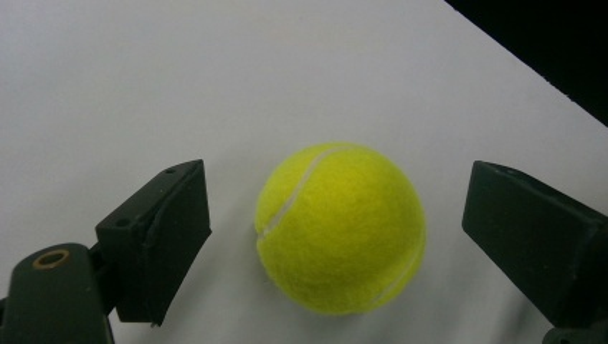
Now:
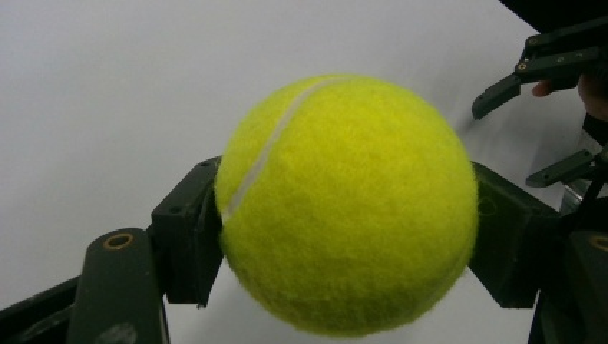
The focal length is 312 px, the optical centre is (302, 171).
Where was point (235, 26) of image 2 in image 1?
[73, 198]
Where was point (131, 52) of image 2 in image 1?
out of view
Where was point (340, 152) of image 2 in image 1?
moved
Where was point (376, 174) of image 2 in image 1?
moved
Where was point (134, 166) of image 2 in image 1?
out of view
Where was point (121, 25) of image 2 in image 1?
out of view
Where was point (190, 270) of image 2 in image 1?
on the gripper
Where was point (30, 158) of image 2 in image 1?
out of view
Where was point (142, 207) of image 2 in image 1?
out of view
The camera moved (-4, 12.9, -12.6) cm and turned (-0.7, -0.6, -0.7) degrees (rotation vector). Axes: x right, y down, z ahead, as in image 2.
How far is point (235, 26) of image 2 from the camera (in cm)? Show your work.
Same point in image 1: (73, 198)
Lens distortion: small
With the camera's turn undone = (73, 198) rotated by (0.7, 0.6, 0.7) degrees = (78, 191)
Parallax in y = 191 - 26 = 165 px
Pixels from centre = 191 - 171 = 20 px
Depth = (focal length × move down - pixels from centre × move ahead) / parallax = (312 × 12.9 - 20 × (-12.6)) / 165 = (4024.8 - (-252)) / 165 = 4276.8 / 165 = 25.9 cm
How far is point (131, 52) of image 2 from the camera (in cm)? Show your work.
Same point in image 1: out of view, so can't triangulate
Depth by eye ≈ 22.4 cm
